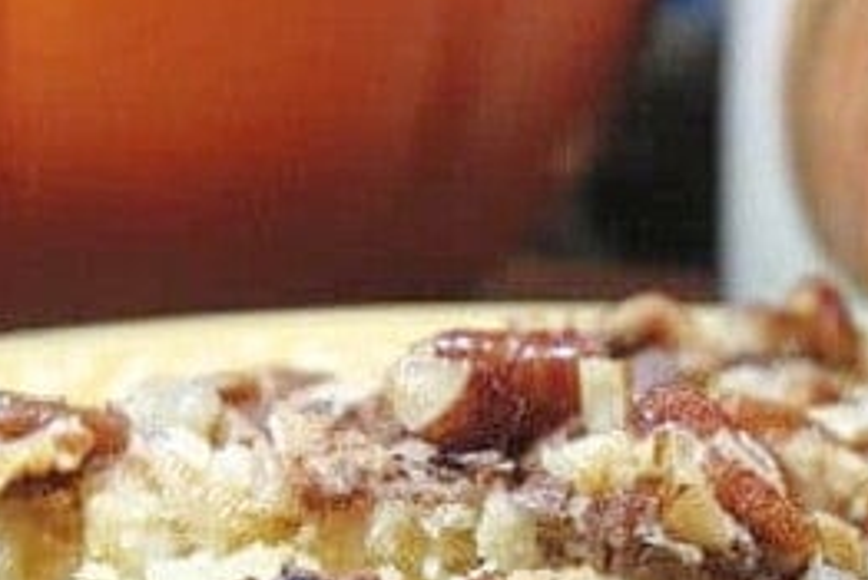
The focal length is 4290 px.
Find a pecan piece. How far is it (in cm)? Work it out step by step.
Pixel: (491, 386)
Endpoints: (392, 402), (601, 352)
Size in pixels = √((601 − 392)² + (402 − 352)²) = 215 px
Actual size ≈ 1.3 cm
Depth = focal length × actual size ÷ size in pixels = 4290 × 1.3 ÷ 215 = 25.9 cm
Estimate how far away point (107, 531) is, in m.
0.261
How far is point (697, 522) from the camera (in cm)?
24.3
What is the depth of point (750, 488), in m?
0.247
